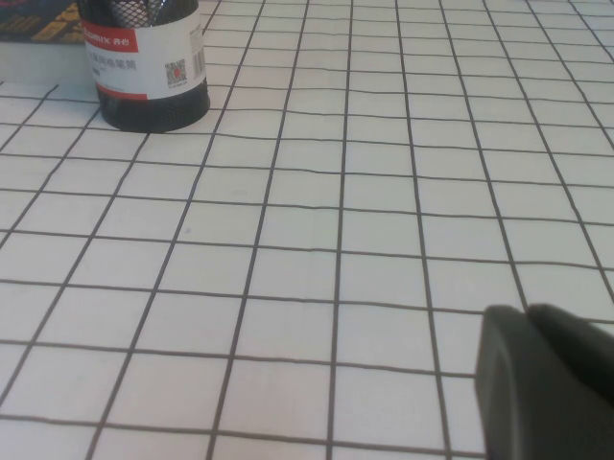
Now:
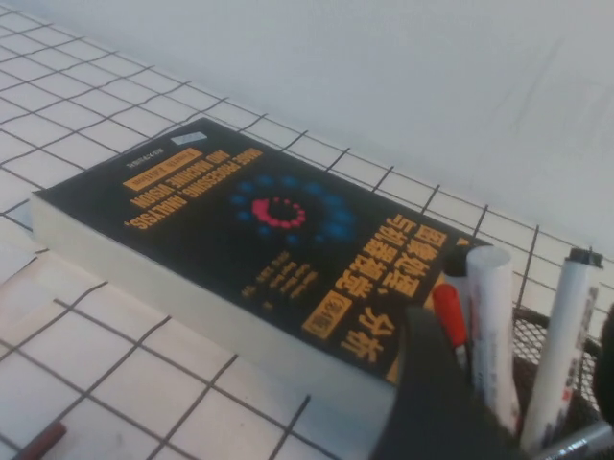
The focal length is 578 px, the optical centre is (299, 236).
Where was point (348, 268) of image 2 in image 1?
[65, 10]
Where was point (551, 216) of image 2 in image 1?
out of view
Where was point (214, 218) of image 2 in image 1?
out of view
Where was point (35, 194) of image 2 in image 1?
out of view
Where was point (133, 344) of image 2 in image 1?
out of view
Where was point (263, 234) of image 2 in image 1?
out of view
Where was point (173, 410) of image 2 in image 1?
out of view
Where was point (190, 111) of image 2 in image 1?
out of view
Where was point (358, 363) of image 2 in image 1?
[71, 43]
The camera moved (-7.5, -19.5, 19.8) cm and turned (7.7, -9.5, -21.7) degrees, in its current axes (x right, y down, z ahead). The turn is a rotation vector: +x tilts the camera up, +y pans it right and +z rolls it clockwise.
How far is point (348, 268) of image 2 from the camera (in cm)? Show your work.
In image 1: (65, 10)
Lens distortion: small
Corrected for the turn = (65, 10) rotated by (-7.7, 9.5, 21.7) degrees = (253, 54)
Disparity in y = 54 - 268 = -214 px
Pixels from centre = 54 - 236 = -182 px
Depth = (focal length * move down - pixels from centre * move ahead) / disparity = (578 * (-19.5) - (-182) * 19.8) / (-214) = (-11271 - (-3603.6)) / (-214) = -7667.4 / (-214) = 35.8 cm
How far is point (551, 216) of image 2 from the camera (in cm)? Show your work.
In image 1: out of view, so can't triangulate
Estimated depth ≈ 52.9 cm
